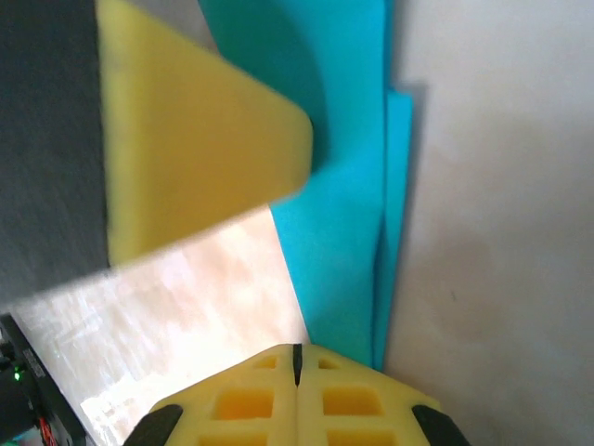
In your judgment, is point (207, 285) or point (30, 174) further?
point (207, 285)

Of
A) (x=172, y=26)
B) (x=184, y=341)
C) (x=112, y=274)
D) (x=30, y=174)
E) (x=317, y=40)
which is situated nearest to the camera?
(x=30, y=174)

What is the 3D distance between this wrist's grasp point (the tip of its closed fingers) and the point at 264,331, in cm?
1.6

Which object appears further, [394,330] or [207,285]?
[207,285]

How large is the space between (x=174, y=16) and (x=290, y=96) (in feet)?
0.158

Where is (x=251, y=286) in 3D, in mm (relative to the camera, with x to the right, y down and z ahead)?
(-13, 17, 103)

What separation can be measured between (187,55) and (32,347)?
0.424 metres

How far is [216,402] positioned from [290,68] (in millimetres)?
66

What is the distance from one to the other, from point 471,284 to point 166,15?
0.101 m

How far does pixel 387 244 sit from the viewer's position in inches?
2.78

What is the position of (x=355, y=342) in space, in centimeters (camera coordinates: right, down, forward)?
(1.3, 2.5, 8.1)

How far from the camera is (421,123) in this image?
0.062 meters

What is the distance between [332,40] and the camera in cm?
6.6

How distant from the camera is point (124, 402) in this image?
0.676 feet

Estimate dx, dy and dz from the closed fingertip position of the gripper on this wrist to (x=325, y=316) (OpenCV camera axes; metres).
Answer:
(0.006, -0.015, -0.009)

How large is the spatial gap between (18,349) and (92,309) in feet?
0.794

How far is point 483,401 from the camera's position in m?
0.067

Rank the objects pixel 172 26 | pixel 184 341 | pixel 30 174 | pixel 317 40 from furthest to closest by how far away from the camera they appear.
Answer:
pixel 184 341 > pixel 172 26 > pixel 317 40 > pixel 30 174

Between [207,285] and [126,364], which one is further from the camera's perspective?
[126,364]

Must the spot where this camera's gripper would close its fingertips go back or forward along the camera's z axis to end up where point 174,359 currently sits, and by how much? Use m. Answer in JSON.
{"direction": "forward", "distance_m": 0.055}

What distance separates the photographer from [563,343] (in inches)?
2.20

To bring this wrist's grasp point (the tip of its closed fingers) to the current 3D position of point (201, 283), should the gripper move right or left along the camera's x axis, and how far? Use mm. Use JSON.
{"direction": "left", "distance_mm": 32}

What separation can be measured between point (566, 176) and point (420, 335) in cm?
3.8

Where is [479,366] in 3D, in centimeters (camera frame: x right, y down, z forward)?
(3.3, 2.5, 6.6)

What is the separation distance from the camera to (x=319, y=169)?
2.97 inches

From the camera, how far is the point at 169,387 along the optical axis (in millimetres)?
160

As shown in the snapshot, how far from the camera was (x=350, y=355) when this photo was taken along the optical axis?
83mm
